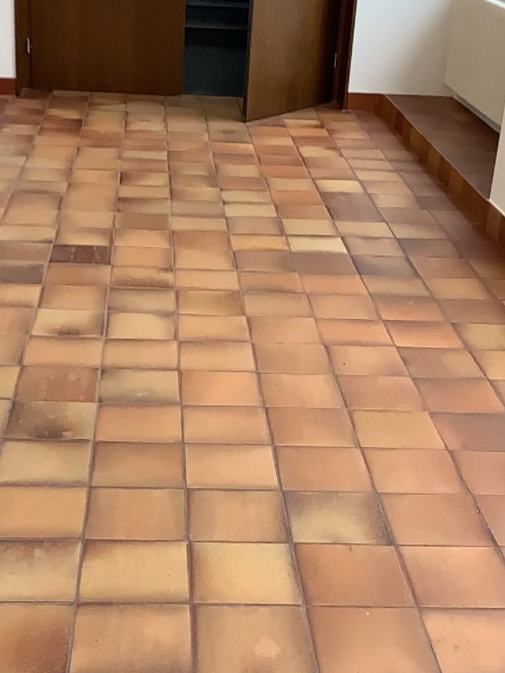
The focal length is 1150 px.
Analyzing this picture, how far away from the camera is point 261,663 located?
7.56 feet

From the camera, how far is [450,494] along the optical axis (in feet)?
9.88

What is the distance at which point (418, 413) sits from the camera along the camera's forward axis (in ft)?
11.3

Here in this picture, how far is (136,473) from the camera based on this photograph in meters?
3.00

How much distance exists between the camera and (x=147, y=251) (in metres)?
4.68

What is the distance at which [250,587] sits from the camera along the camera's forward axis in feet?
8.37

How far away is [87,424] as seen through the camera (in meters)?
3.23

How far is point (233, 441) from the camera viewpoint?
3.22m

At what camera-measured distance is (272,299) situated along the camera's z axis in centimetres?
426
